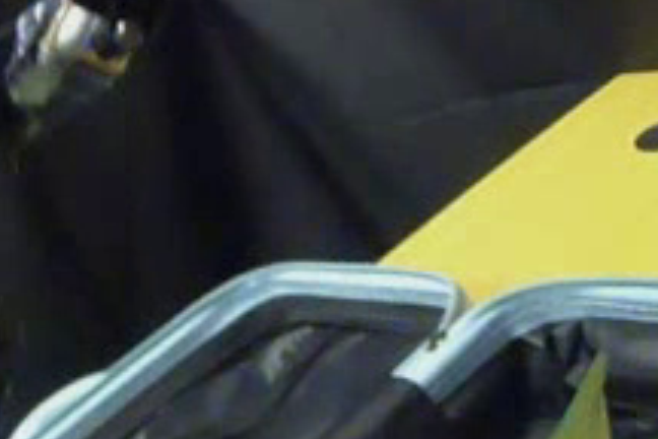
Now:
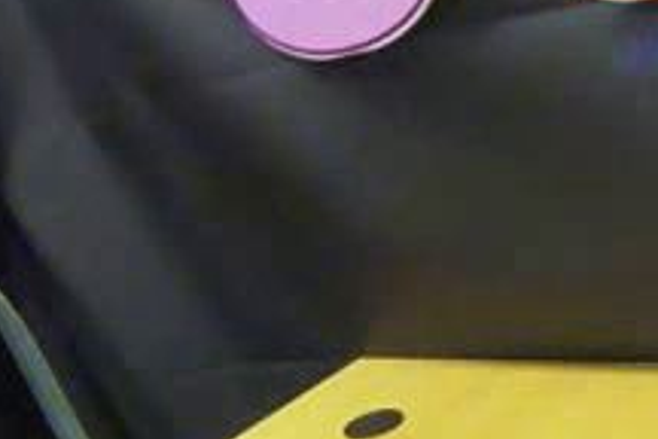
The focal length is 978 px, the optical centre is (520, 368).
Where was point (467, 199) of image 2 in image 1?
out of view
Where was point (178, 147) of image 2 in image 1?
out of view
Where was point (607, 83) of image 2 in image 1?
out of view
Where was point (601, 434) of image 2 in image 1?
out of view
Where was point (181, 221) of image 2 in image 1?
out of view
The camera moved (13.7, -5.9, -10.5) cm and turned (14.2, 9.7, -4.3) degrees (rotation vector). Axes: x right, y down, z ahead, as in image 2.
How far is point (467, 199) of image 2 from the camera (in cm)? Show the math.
Match in image 1: out of view, so can't triangulate
Depth ≈ 79.9 cm
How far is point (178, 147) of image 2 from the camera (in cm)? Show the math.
Match in image 1: out of view, so can't triangulate
Depth ≈ 91.4 cm
